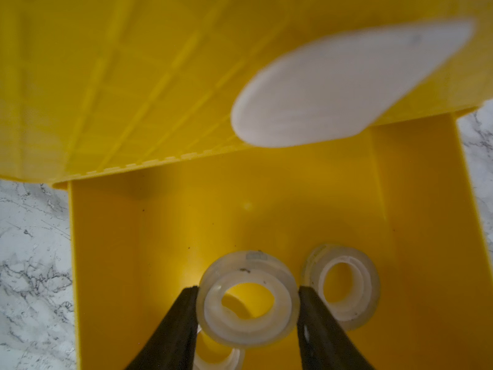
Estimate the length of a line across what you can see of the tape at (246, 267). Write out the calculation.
True size ≈ 4.2 cm
Opposite edges: (233, 252), (259, 346)
Size in the image = √((259 - 233)² + (346 - 252)²) = 98 px
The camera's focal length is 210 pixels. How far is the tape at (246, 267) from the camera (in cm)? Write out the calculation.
Depth = focal length · true size / size in the image = 210 · 4.2 / 98 = 9.0 cm
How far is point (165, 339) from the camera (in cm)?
6.4
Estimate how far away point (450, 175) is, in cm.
10.4
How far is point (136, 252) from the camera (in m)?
0.137
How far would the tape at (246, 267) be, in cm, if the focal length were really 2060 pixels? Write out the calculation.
Depth = focal length · true size / size in the image = 2060 · 4.2 / 98 = 88.3 cm
